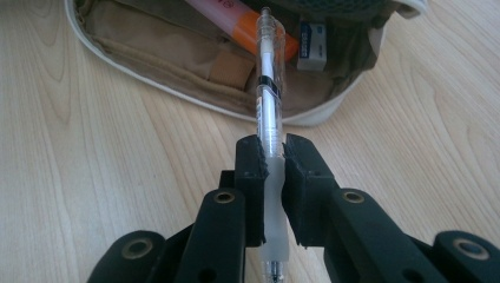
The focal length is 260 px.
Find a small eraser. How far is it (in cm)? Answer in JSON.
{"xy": [311, 61], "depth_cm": 17.1}
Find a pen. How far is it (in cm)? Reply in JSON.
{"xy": [272, 250], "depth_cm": 8.4}
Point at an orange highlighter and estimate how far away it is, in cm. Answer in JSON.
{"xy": [230, 14], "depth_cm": 16.9}
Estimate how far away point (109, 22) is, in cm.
20.9
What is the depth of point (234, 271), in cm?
4.6
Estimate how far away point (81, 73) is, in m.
0.194
